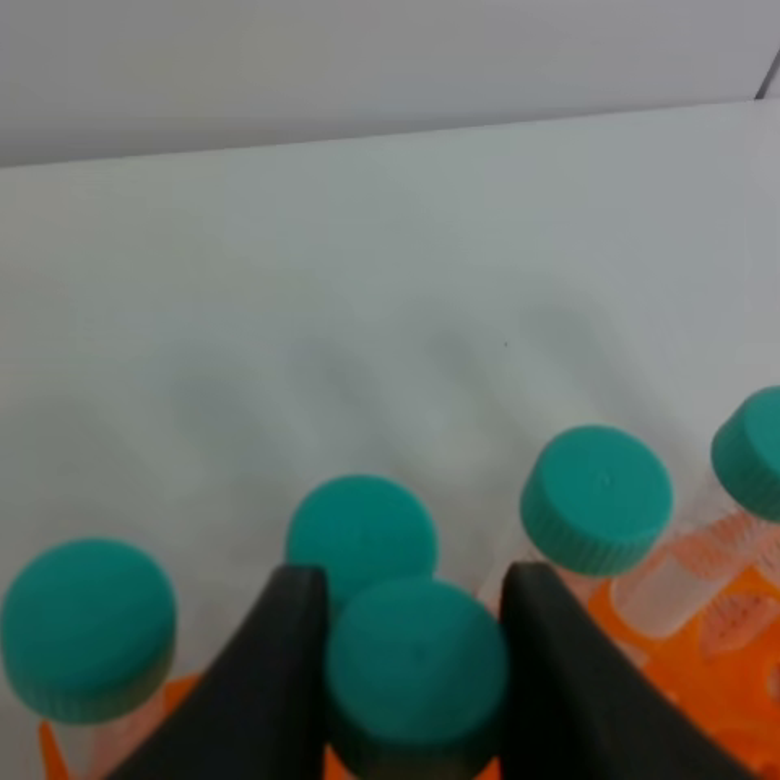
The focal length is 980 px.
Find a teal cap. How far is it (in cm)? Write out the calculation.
Pixel: (85, 624)
Edges: (87, 540), (87, 722)
Size in pixels = 722 − 540 = 182 px
Actual size ≈ 2.1 cm
Distance from the camera = focal length × actual size / size in pixels = 980 × 2.1 / 182 = 11.3 cm
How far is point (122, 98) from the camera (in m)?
0.32
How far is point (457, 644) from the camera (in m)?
0.11
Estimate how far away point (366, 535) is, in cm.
12.6
